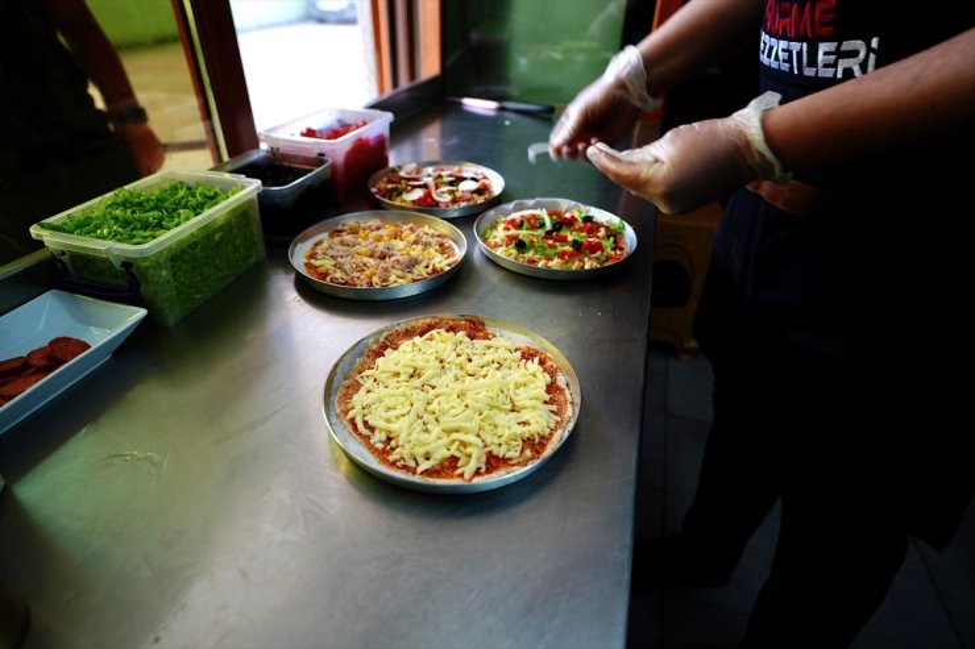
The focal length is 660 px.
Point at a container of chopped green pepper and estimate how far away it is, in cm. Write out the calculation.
Position in the image: (160, 241)
Endpoints: (54, 254), (260, 225)
Apparent span = √((260 - 54)² + (254 - 225)²) = 208 px
Actual span ≈ 25.7 cm
Distance = focal length × actual span / apparent span = 660 × 25.7 / 208 = 81.5 cm
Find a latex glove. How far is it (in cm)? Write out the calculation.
Position in the image: (697, 161)
Endpoints: (610, 179), (766, 145)
Apparent span = √((766 - 610)² + (179 - 145)²) = 160 px
Actual span ≈ 18.3 cm
Distance = focal length × actual span / apparent span = 660 × 18.3 / 160 = 75.5 cm
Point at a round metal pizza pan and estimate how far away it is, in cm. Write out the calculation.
Position in the image: (423, 482)
Endpoints: (328, 427), (581, 398)
Apparent span = √((581 - 328)² + (427 - 398)²) = 255 px
Actual span ≈ 24.8 cm
Distance = focal length × actual span / apparent span = 660 × 24.8 / 255 = 64.2 cm
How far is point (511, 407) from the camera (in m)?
0.69
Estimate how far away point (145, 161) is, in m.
1.03
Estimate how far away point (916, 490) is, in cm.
74.8
